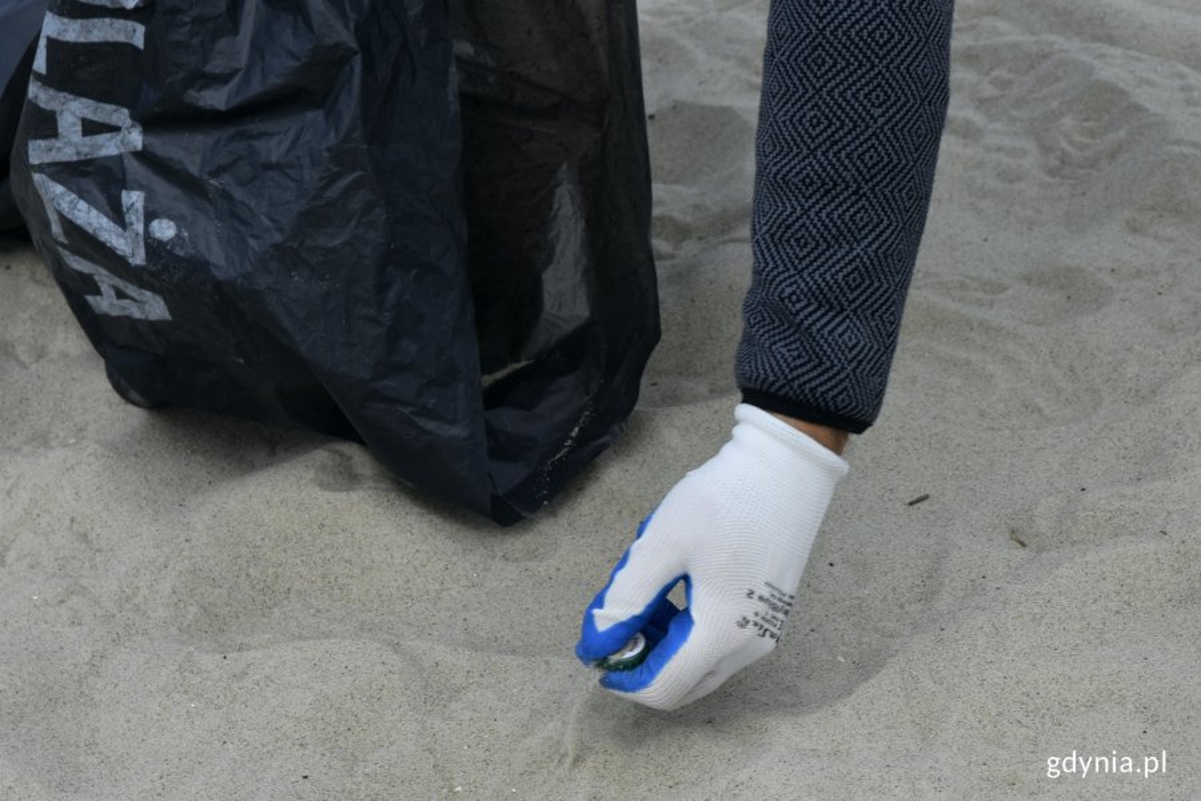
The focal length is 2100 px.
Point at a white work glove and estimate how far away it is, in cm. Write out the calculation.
Pixel: (714, 564)
Opposite edges: (623, 694), (805, 435)
Span in pixels = √((805 − 623)² + (694 − 435)²) = 317 px
Actual span ≈ 17.5 cm
Depth = focal length × actual span ÷ span in pixels = 2100 × 17.5 ÷ 317 = 115.9 cm
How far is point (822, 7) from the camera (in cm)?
112.4
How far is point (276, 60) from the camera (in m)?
1.287
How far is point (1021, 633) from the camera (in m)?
1.225
